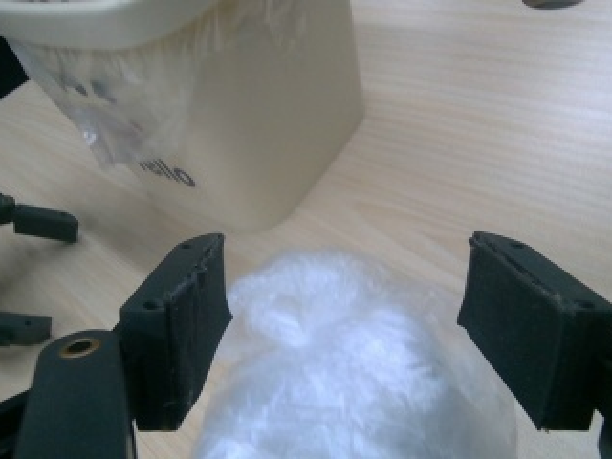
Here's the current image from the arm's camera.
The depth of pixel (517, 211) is 22.4 cm.
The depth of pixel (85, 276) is 28.5 cm.
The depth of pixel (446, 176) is 25.2 cm.
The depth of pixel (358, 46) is 36.9 cm.
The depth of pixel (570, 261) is 20.0 cm.
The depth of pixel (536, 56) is 29.8 cm.
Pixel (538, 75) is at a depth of 28.5 cm.
